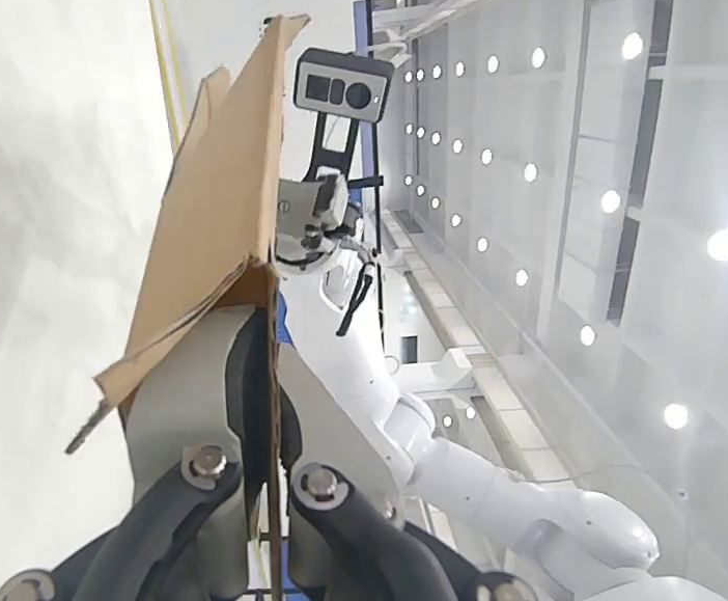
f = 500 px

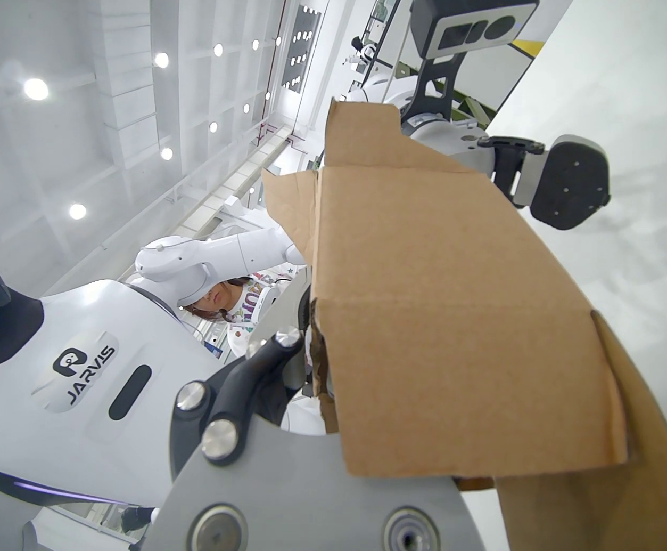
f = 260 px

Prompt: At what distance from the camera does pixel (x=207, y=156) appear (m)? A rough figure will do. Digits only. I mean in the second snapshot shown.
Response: 5.0

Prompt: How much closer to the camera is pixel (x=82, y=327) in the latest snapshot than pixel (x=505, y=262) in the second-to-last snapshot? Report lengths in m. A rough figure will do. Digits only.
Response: 6.3

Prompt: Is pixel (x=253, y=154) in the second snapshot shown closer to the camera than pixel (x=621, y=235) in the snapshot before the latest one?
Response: no

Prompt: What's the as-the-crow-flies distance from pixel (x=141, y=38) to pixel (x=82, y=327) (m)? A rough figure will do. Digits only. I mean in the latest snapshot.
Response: 5.2

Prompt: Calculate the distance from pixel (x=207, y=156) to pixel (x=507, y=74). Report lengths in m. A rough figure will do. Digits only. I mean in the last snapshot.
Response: 5.6

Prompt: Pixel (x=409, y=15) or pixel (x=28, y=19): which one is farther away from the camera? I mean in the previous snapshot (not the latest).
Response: pixel (x=409, y=15)

